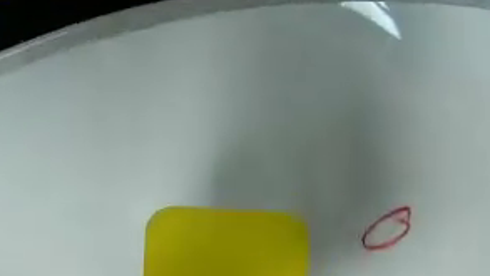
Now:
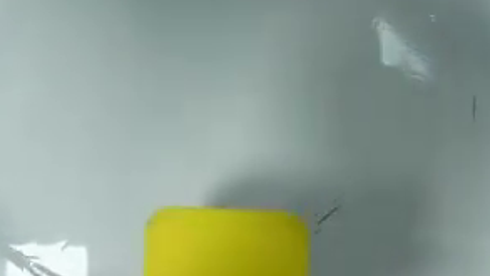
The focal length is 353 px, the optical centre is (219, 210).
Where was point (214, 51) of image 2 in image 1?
out of view
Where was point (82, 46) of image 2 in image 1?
out of view
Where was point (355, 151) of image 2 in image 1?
out of view
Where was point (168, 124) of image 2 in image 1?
out of view
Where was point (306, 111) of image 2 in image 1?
out of view
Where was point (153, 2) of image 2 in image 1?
out of view
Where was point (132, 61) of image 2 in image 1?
out of view
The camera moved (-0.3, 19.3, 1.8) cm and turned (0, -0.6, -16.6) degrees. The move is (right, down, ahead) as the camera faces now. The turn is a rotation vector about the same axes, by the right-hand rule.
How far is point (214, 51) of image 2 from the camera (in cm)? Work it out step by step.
Same point in image 1: out of view, so can't triangulate
Depth ≈ 16.3 cm
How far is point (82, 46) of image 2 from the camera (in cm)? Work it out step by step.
Same point in image 1: out of view, so can't triangulate
Depth ≈ 15.9 cm
